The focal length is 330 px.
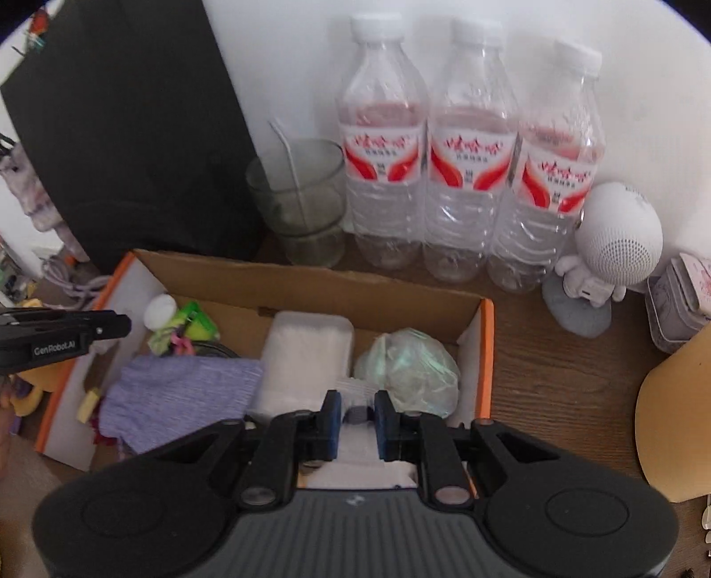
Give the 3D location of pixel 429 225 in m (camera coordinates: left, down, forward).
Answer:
(-0.059, -0.078, 0.257)

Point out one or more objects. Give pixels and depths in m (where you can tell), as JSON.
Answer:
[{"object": "purple cloth", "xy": [177, 396], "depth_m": 0.222}, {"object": "glass", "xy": [302, 196]}, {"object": "open cardboard box", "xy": [311, 278], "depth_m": 0.242}, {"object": "white pack", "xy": [306, 351], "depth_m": 0.235}, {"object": "pale green bag", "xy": [408, 365], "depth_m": 0.204}]

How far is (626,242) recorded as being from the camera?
0.178 m

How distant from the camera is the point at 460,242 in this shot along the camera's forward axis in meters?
0.261

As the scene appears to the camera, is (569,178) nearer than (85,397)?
Yes

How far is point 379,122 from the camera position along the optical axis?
19.3 centimetres

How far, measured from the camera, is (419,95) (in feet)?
0.589

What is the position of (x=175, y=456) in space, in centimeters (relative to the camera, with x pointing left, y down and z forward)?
(4.5, 3.4, 6.9)

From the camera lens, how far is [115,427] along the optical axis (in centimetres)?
20.6

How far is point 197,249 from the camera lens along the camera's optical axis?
263mm

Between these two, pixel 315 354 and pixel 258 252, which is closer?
pixel 315 354

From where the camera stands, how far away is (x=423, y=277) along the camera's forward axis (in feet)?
1.035

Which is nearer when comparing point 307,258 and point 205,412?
point 205,412

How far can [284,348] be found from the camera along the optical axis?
23.7 cm

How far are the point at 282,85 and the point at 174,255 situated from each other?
18.1 centimetres

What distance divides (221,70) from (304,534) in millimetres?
318

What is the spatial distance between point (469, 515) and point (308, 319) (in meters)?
0.210

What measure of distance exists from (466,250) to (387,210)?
7.6 centimetres
